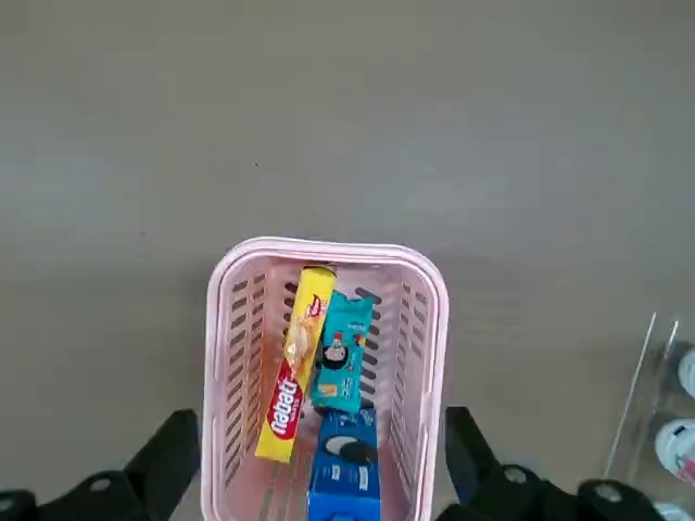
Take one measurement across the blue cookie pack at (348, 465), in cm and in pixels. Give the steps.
True size ≈ 5.8 cm
Edges: (313, 465), (377, 465)
Size in pixels = 377 - 313 = 64 px
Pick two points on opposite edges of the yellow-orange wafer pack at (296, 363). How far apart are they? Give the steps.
True size ≈ 2.9 cm
Edges: (282, 360), (312, 367)
Size in pixels = sqrt((312 - 282)^2 + (367 - 360)^2) = 31 px
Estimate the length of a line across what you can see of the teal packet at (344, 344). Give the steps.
True size ≈ 12.4 cm
Edges: (335, 409), (352, 299)
Size in pixels = sqrt((352 - 335)^2 + (409 - 299)^2) = 111 px
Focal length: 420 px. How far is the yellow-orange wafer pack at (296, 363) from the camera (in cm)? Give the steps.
Depth = focal length * true size / size in pixels = 420 * 2.9 / 31 = 39.3 cm
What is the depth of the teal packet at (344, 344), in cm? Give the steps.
Depth = focal length * true size / size in pixels = 420 * 12.4 / 111 = 46.9 cm
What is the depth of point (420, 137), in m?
0.484
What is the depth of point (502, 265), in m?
0.496
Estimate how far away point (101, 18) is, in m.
0.472
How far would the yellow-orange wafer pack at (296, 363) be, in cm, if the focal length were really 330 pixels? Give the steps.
Depth = focal length * true size / size in pixels = 330 * 2.9 / 31 = 30.9 cm
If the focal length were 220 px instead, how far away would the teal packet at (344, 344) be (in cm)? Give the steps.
Depth = focal length * true size / size in pixels = 220 * 12.4 / 111 = 24.6 cm
